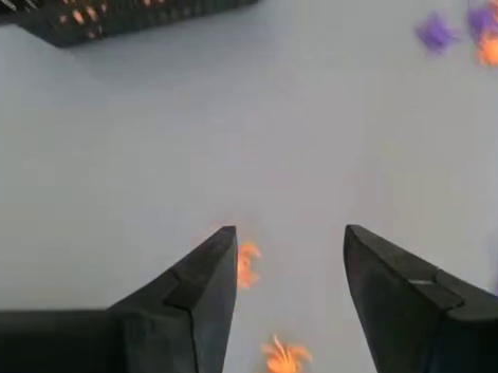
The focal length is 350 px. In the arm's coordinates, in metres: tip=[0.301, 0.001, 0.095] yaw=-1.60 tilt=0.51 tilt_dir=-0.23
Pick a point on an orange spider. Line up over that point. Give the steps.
Orange spider: at (494, 47)
Spot straight below the gripper: (256, 241)
Offset right in the picture ~ 0.175 m
Offset up in the picture ~ 0.141 m
Picture right, in the arm's axes = (cos(yaw), sin(yaw)) = (cos(-1.60), sin(-1.60)) = (-0.029, -1.000)
Picture up, in the arm's axes = (-sin(yaw), cos(yaw)) = (1.000, -0.029)
Move = offset right * picture right + offset up * picture up = 0.175 * (-0.029, -1.000) + 0.141 * (1.000, -0.029) = (0.136, -0.179) m
New position = tip + move = (0.301, 0.001) + (0.136, -0.179) = (0.437, -0.178) m
Length of the move = sqrt(0.136**2 + (-0.179)**2) = 0.225 m
Lined up already (within 0.02 m)? 0.225 >= 0.02, so no
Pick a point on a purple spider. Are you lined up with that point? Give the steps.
Purple spider: at (438, 36)
Spot straight below the gripper: (256, 241)
Offset right in the picture ~ 0.131 m
Offset up in the picture ~ 0.146 m
Picture right, in the arm's axes = (cos(yaw), sin(yaw)) = (cos(-1.60), sin(-1.60)) = (-0.029, -1.000)
Picture up, in the arm's axes = (-sin(yaw), cos(yaw)) = (1.000, -0.029)
Move = offset right * picture right + offset up * picture up = 0.131 * (-0.029, -1.000) + 0.146 * (1.000, -0.029) = (0.142, -0.135) m
New position = tip + move = (0.301, 0.001) + (0.142, -0.135) = (0.443, -0.134) m
Length of the move = sqrt(0.142**2 + (-0.135)**2) = 0.196 m
Lined up (within 0.02 m)? 0.196 >= 0.02, so no
